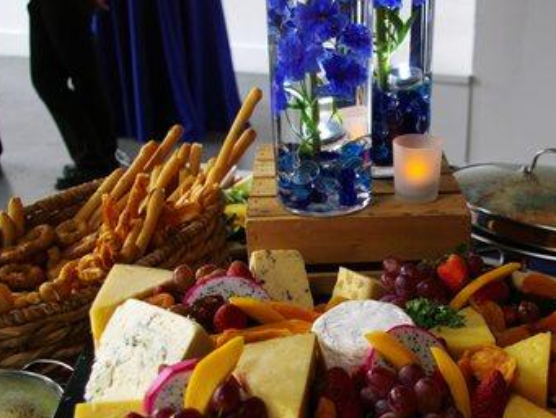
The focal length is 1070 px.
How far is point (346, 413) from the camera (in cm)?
100.5
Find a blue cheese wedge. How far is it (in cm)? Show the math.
Location: (141, 350)
Endpoints: (85, 387), (188, 319)
Size in the image = sqrt((188 - 85)**2 + (387 - 319)**2) = 123 px
Actual size ~ 12.4 cm
Distance = focal length * actual size / size in the image = 1070 * 12.4 / 123 = 107.9 cm
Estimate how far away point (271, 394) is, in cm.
99.2
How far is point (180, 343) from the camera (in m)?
1.058
